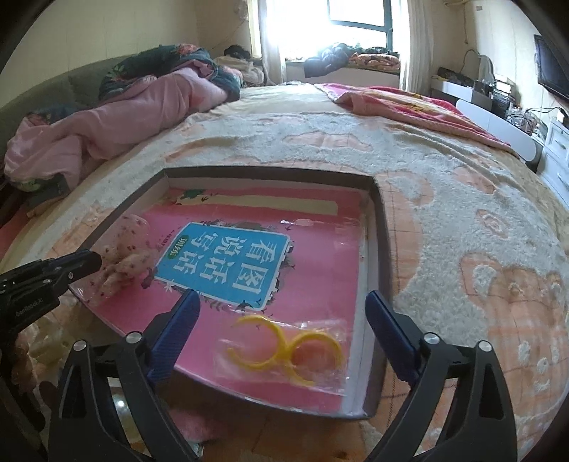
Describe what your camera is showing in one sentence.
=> A shallow tray with a pink bottom sits on a patterned bed, holding a blue card, a curly yellow item in clear plastic and a crumpled pale item, with black gripper parts in front and a bright window behind.
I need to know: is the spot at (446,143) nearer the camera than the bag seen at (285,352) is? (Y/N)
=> N
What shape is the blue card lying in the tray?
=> The blue card is rectangular.
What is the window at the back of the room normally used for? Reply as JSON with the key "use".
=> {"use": "letting in daylight and fresh air"}
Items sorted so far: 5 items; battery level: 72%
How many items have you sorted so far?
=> 5 items
